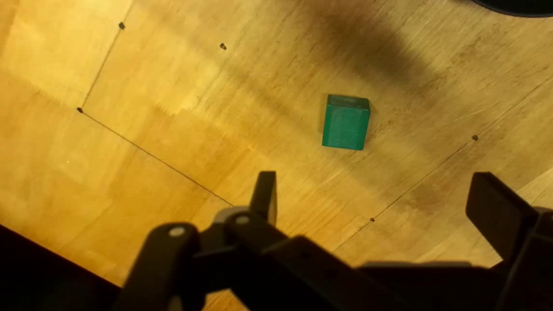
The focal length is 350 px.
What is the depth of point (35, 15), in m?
0.305
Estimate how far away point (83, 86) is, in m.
0.335
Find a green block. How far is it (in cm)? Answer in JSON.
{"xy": [346, 120], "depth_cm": 30.5}
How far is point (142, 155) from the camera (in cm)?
37.0
